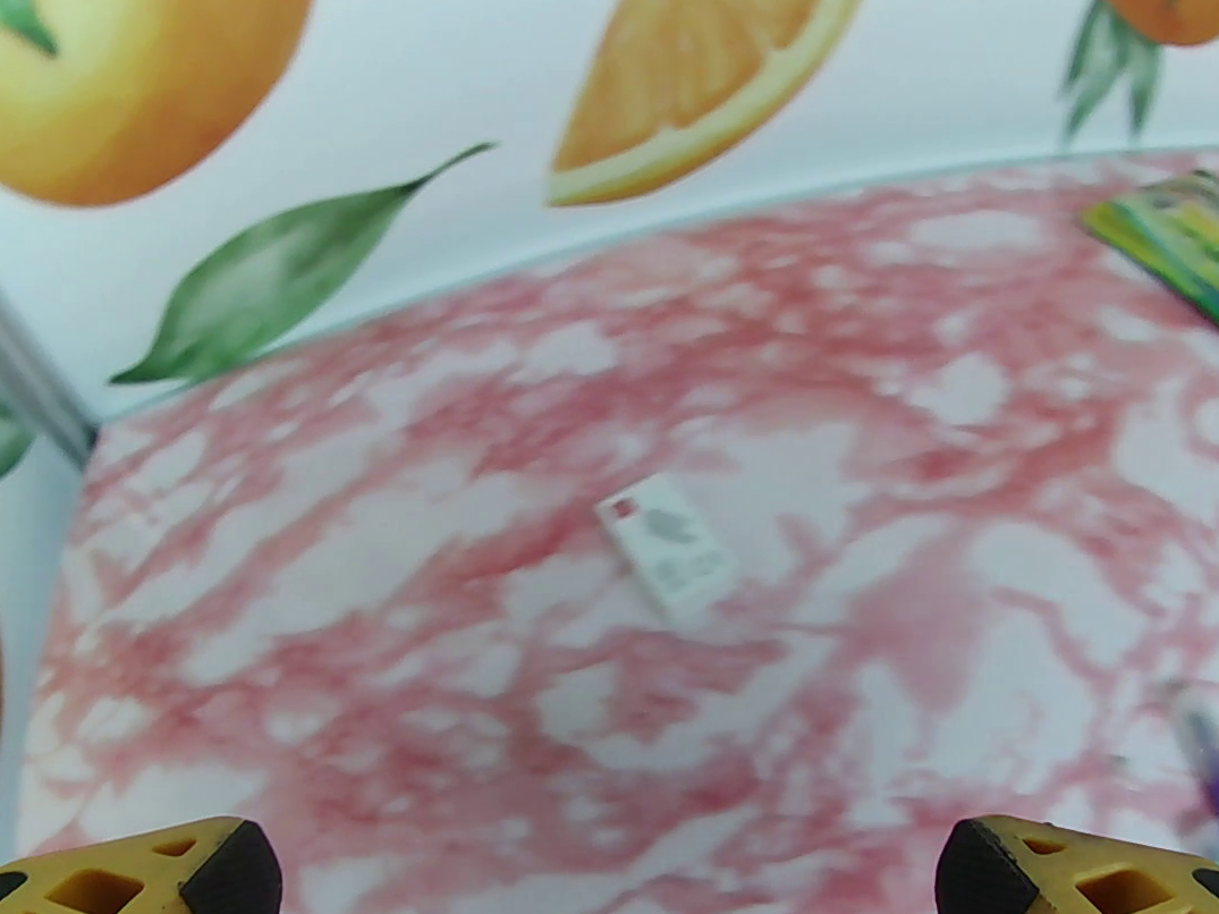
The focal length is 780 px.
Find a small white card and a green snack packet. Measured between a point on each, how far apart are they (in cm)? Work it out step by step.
Small white card: pixel (676, 556), depth ≈ 27.6 cm
Green snack packet: pixel (1205, 261), depth ≈ 29.8 cm
Gap across the image ≈ 33.8 cm
Depth gap = 29.8 − 27.6 = 2.2 cm
Distance = √(gap across the image² + depth gap²) = √(33.8² + 2.2²) = 33.9 cm
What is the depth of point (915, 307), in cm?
34.7
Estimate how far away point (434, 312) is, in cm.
42.4
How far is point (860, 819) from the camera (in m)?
0.22
